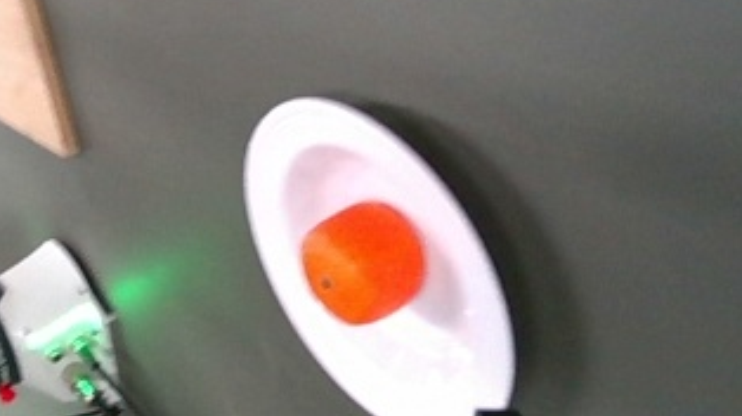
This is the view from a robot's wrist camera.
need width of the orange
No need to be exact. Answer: about 7 centimeters
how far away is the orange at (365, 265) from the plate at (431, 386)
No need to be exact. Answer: about 9 centimeters
